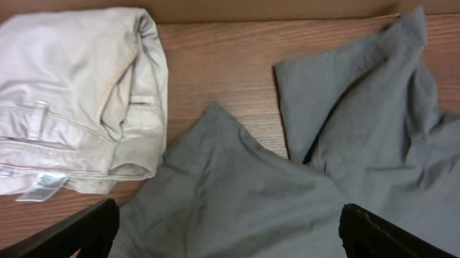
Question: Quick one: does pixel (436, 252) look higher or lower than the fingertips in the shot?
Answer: Lower.

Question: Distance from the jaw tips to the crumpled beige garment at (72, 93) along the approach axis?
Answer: Approx. 246 millimetres.

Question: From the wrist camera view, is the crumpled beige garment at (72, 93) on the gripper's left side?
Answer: Yes.

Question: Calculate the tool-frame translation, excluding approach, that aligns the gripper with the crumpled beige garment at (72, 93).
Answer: 225 millimetres left, 26 millimetres down.

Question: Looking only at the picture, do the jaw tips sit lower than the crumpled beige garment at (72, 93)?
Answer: Yes.

